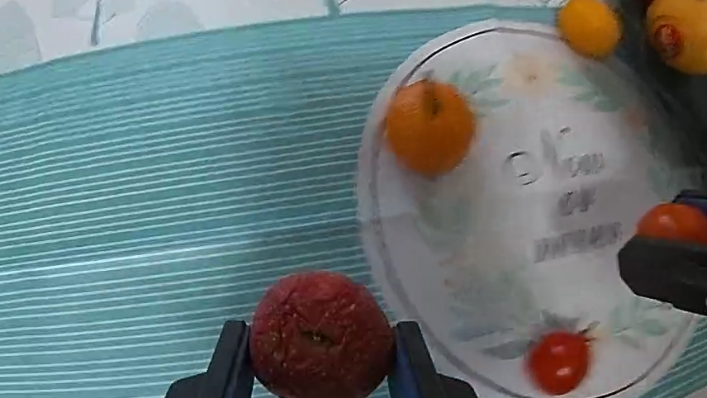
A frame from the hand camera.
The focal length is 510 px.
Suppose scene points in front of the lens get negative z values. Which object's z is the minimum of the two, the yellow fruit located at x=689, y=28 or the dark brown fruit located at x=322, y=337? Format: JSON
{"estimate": "the yellow fruit"}
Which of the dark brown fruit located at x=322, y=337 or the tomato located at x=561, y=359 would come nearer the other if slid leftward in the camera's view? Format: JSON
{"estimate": "the tomato"}
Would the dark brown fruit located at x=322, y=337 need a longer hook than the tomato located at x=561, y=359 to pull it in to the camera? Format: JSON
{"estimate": "no"}
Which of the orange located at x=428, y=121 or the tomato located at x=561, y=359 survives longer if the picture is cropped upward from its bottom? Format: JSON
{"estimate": "the orange"}
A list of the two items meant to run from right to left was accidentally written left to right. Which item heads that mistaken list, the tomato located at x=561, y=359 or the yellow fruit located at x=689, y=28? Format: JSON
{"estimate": "the tomato"}
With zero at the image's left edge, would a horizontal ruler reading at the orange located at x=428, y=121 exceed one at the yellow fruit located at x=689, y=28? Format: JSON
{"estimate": "no"}
